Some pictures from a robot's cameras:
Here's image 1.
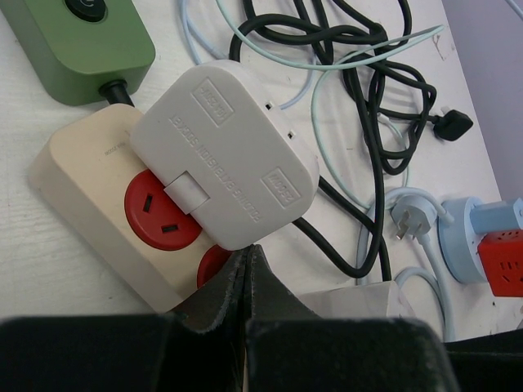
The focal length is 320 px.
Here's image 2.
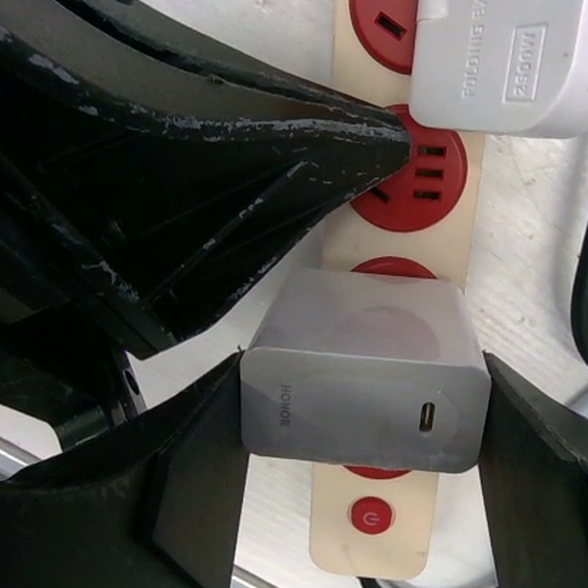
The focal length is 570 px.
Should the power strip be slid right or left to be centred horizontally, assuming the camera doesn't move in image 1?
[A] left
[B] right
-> [B]
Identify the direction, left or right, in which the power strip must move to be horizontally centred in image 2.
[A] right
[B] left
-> [B]
